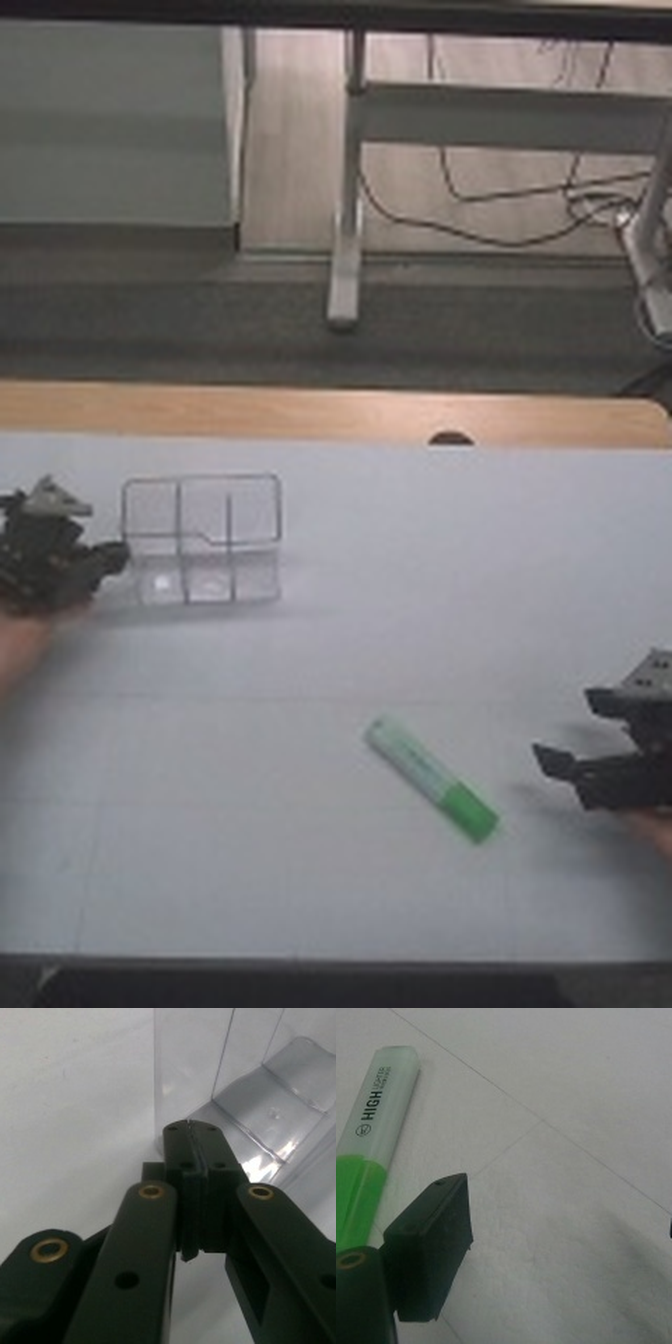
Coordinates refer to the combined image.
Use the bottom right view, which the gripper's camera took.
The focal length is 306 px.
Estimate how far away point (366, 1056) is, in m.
0.193
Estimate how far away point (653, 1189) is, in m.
0.137
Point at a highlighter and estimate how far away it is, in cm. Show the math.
Location: (363, 1140)
Opposite edges: (338, 1142), (391, 1161)
Size in pixels = √((391 − 338)² + (1161 − 1142)²) = 56 px
Real size ≈ 2.5 cm
Depth = focal length × real size / size in pixels = 306 × 2.5 / 56 = 13.7 cm
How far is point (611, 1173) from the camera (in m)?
0.142
